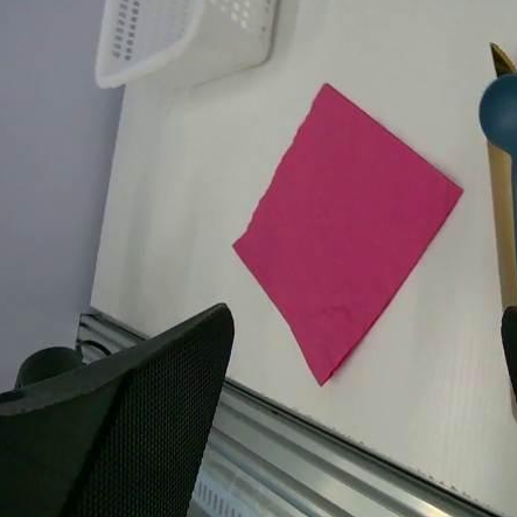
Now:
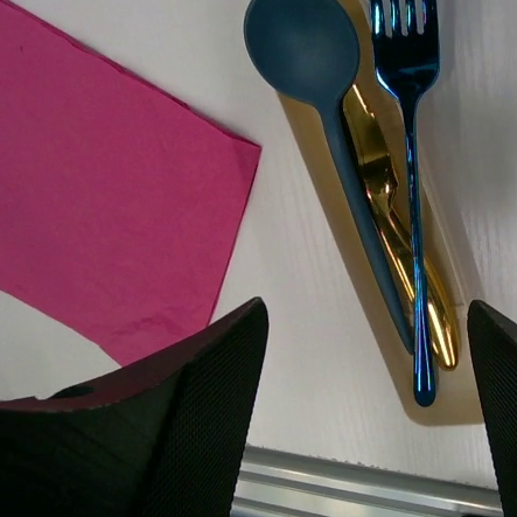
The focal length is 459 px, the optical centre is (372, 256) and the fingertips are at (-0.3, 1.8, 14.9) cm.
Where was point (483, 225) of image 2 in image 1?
out of view
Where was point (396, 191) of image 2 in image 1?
out of view
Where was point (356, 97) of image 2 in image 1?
out of view
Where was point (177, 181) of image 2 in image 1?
[399, 207]
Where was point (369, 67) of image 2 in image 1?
out of view
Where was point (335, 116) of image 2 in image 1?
out of view
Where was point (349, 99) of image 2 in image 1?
out of view
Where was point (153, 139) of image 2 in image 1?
[395, 179]
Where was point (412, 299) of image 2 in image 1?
out of view
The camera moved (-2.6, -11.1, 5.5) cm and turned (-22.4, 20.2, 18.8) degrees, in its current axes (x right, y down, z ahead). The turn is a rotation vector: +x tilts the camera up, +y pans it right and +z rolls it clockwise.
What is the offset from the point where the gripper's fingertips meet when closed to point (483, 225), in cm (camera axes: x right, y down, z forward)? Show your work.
In image 1: out of view, so can't triangulate
Depth ≈ 20.4 cm
Right of the camera = (x - centre x) · depth / focal length = (483 - 372) · 20.4 / 459 = 4.9 cm
Down from the camera = (y - centre y) · depth / focal length = (225 - 256) · 20.4 / 459 = -1.4 cm
Offset = (right, down, depth) - fingertips = (4.9, -1.4, 20.4) - (-0.3, 1.8, 14.9) = (5.2, -3.2, 5.5) cm
Between the fingers? no
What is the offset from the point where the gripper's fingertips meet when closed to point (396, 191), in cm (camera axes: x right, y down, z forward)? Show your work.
In image 1: out of view, so can't triangulate
Depth ≈ 19.3 cm
Right of the camera = (x - centre x) · depth / focal length = (396 - 372) · 19.3 / 459 = 1.0 cm
Down from the camera = (y - centre y) · depth / focal length = (191 - 256) · 19.3 / 459 = -2.7 cm
Offset = (right, down, depth) - fingertips = (1.0, -2.7, 19.3) - (-0.3, 1.8, 14.9) = (1.3, -4.5, 4.4) cm
Between the fingers? no
